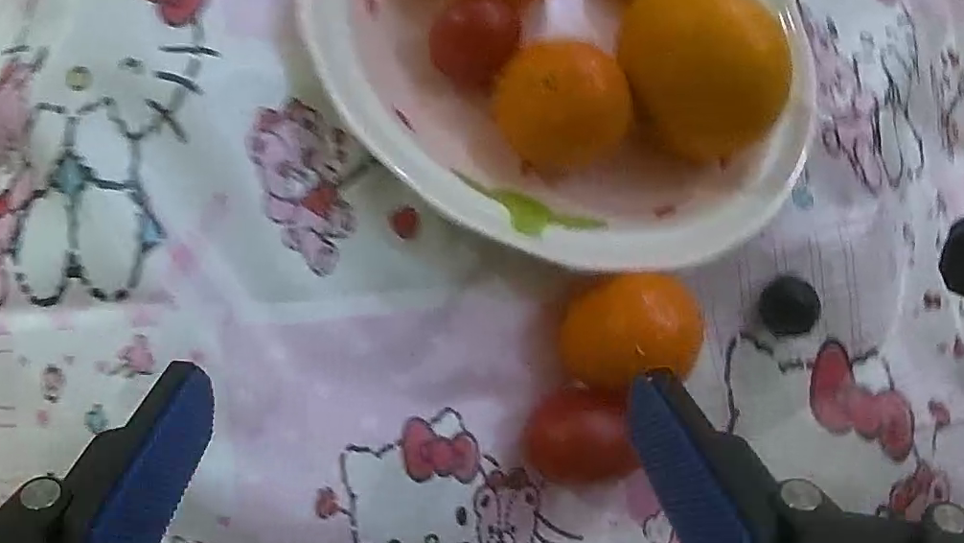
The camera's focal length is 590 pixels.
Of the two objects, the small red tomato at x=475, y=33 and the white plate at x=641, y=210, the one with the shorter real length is the small red tomato.
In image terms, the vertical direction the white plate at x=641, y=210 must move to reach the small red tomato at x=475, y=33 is up.
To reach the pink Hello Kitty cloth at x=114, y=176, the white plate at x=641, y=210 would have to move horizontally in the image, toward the left.
